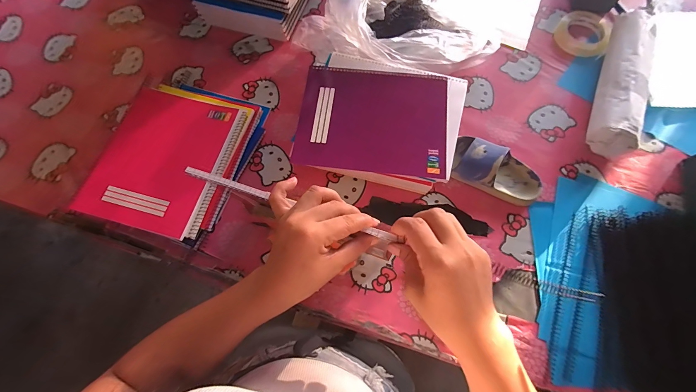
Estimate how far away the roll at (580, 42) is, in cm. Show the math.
Edges: (553, 34), (610, 34)
Real span ≈ 12.3 cm
Span in pixels = 610 - 553 = 57 px
Focal length ≈ 300 px
Distance = focal length * real span / span in pixels = 300 * 12.3 / 57 = 64.7 cm
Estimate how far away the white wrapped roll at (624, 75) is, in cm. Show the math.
Edges: (639, 9), (609, 158)
Real span ≈ 28.4 cm
Span in pixels = sqrt((639 - 609)^2 + (158 - 9)^2) = 152 px
Distance = focal length * real span / span in pixels = 300 * 28.4 / 152 = 56.1 cm
